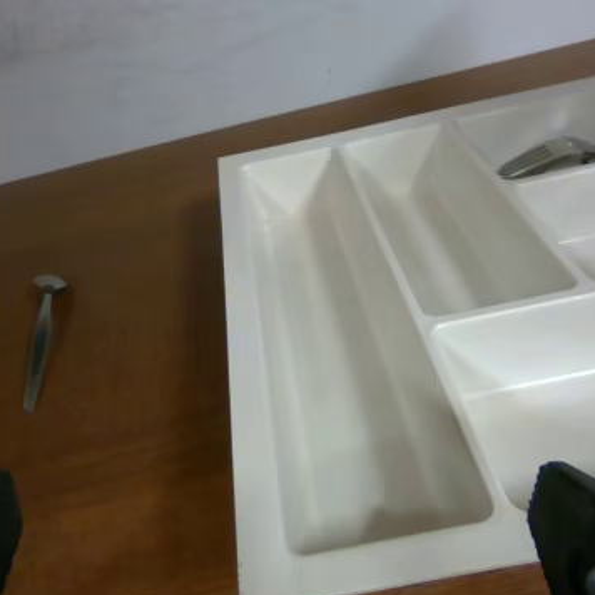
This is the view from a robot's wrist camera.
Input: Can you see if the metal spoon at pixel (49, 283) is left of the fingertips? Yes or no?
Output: yes
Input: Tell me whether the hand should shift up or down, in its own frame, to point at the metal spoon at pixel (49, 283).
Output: down
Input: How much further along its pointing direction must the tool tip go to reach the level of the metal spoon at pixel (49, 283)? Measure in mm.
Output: approx. 303mm
